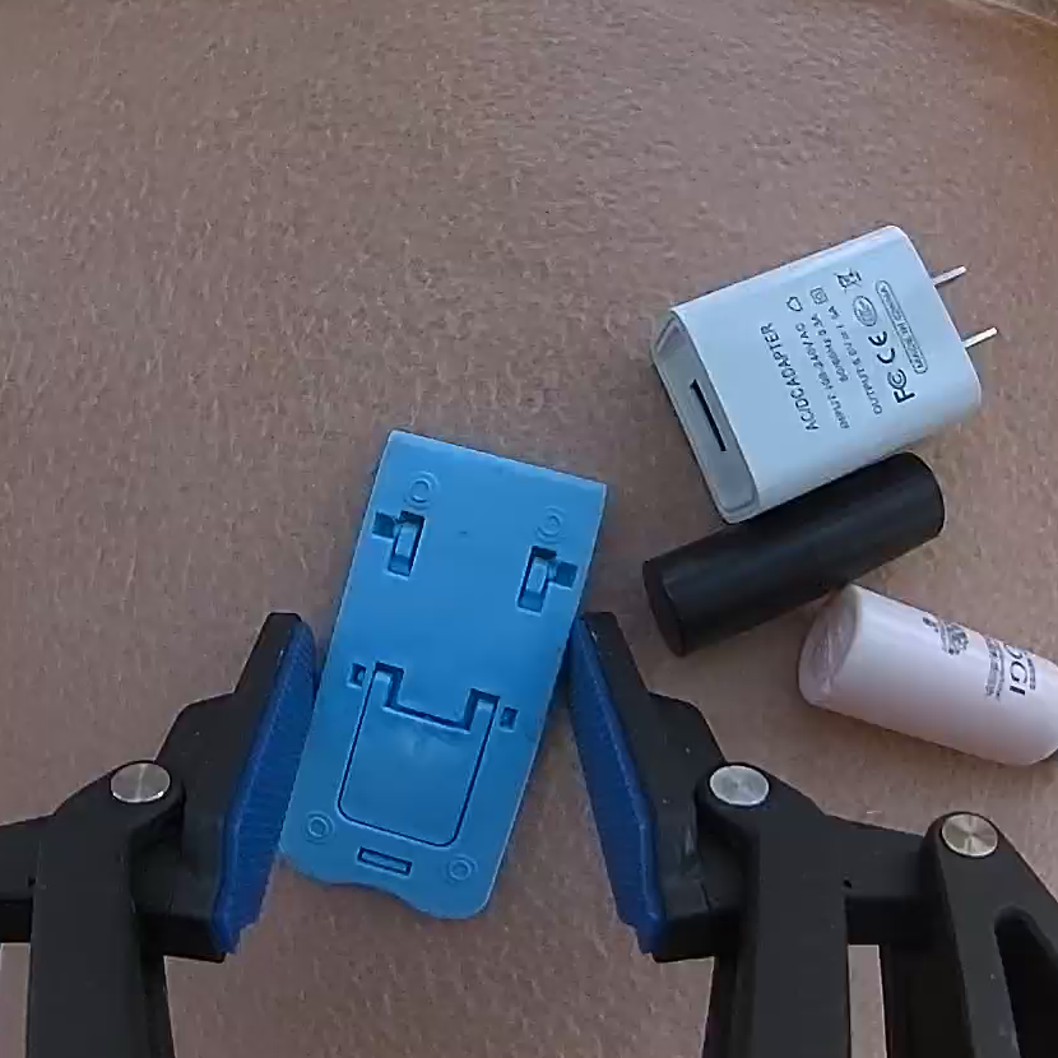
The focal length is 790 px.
If this image were projected onto a see-through screen, is the white charger on the right or left for viewers behind the screen? Left.
If the black cylinder located at column 798, row 555 were pushed directly toward the centre of the photo, which way would it move in the image, left or right? Left.
